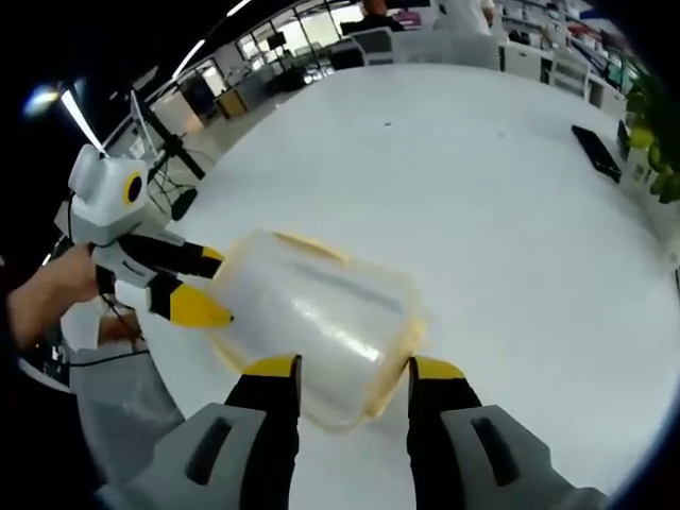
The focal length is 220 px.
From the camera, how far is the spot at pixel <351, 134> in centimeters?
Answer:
37.5 cm
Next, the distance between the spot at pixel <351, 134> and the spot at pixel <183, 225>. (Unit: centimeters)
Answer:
42.8 cm
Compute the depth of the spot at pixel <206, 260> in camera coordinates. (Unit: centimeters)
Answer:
18.9 cm
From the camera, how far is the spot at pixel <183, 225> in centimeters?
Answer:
42.3 cm
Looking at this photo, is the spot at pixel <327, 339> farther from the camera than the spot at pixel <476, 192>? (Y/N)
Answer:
N
